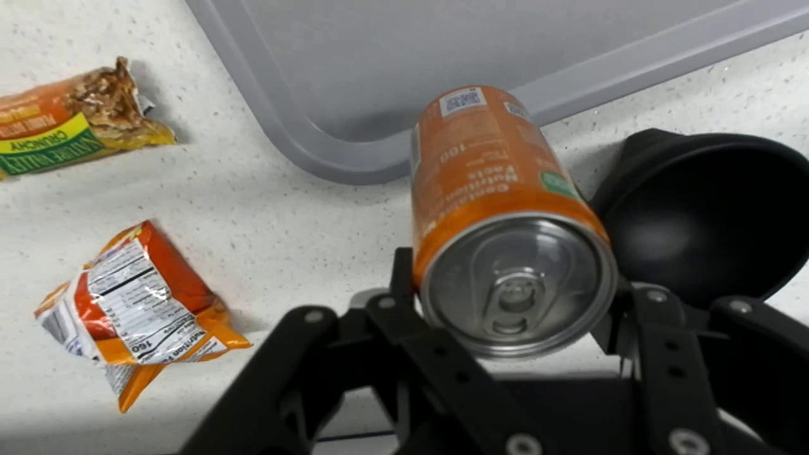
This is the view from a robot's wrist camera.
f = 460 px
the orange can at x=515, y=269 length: 4.2 inches.
